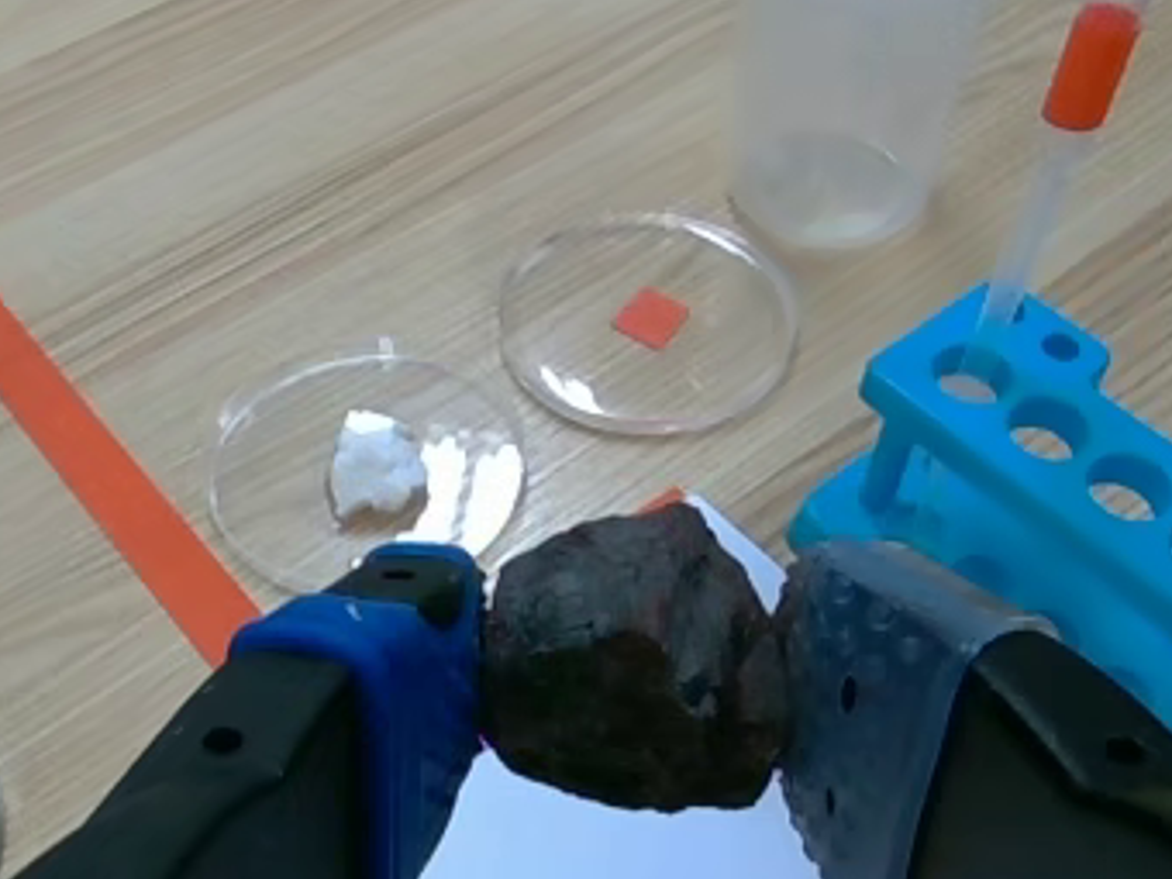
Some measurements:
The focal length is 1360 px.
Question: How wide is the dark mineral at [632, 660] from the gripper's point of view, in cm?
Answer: about 3.2 cm

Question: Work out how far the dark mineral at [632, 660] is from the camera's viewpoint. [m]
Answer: about 0.136 m

